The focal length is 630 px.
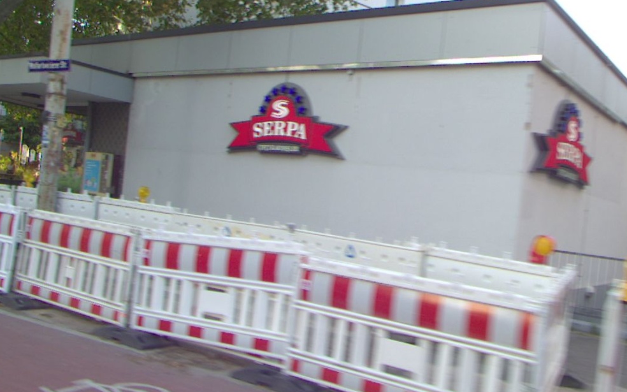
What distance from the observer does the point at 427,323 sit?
4.56 meters

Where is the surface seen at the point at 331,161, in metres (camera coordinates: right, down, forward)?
(0.31, -0.56, 10.65)

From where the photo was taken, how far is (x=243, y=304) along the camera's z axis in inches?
335

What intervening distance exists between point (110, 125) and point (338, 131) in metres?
6.45

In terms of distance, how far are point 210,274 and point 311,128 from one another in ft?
17.1

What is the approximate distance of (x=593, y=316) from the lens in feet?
32.8

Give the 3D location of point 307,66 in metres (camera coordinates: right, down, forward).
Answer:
(-0.08, -2.15, 11.02)

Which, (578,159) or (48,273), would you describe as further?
(578,159)

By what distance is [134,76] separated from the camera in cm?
1403

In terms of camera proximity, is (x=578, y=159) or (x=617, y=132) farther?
(x=617, y=132)

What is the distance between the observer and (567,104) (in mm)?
9435

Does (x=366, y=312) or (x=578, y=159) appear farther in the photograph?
(x=578, y=159)

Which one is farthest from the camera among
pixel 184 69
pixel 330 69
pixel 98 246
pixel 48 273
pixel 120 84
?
pixel 120 84

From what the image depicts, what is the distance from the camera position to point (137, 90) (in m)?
14.1

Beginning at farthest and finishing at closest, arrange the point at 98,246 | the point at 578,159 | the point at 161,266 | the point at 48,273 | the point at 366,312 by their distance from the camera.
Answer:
the point at 578,159
the point at 48,273
the point at 98,246
the point at 161,266
the point at 366,312

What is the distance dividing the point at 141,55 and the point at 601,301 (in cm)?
1086

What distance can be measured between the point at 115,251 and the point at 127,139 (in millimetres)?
7915

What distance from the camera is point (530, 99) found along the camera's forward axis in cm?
852

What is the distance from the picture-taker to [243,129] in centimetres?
1182

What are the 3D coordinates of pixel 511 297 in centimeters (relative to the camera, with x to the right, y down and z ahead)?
(211, 104, 648)

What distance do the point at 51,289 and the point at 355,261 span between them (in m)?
3.48

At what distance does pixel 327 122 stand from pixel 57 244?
486 cm

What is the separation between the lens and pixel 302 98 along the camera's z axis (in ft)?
36.1
